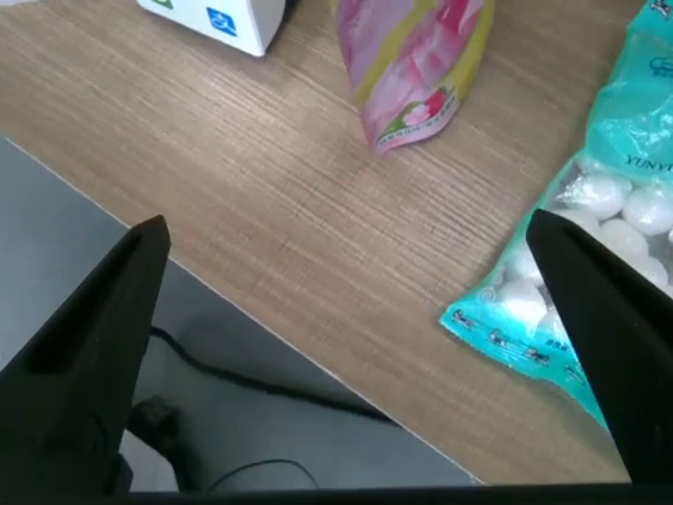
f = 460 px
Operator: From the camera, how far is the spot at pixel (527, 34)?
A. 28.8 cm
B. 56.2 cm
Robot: A
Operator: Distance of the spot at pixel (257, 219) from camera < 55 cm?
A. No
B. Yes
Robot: B
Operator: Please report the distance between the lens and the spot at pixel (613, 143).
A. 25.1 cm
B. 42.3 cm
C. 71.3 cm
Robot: A
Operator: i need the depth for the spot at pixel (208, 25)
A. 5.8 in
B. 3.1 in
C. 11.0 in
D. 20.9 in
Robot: C
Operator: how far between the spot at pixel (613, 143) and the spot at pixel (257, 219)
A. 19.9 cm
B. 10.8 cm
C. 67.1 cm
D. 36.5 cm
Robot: A
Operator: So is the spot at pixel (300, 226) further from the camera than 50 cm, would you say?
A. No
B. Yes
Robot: A
